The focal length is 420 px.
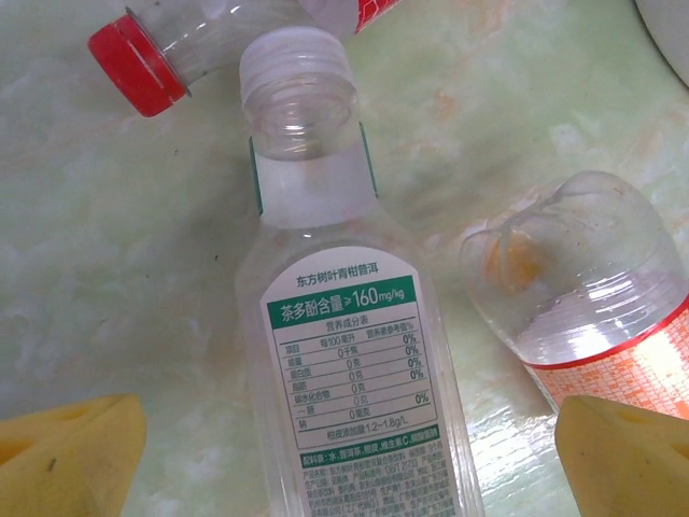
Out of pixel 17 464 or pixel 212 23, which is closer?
pixel 17 464

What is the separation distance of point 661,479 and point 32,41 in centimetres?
24.7

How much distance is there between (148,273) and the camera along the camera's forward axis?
0.170 metres

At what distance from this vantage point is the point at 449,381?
16.2 centimetres

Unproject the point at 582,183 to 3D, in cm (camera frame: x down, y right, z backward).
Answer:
(-2.3, 7.3, -12.9)

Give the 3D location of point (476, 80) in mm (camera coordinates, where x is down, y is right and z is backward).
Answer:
(-79, 58, -186)

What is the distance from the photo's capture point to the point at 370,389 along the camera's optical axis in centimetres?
11.0

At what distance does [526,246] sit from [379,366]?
2.43 inches

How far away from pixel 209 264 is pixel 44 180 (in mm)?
76

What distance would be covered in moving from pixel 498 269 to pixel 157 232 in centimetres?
13.2

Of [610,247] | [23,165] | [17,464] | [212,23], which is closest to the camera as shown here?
[17,464]

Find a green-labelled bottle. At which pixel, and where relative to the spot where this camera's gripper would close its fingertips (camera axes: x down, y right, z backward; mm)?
[345, 322], offset (-13, -1, -16)

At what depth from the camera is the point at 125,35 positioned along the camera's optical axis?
131 mm

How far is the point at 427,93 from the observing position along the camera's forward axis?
184mm

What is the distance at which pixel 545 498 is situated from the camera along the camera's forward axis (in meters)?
0.170

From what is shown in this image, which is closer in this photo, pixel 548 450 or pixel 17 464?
pixel 17 464

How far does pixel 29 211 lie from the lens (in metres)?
0.170

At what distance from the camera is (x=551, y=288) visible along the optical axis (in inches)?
5.07
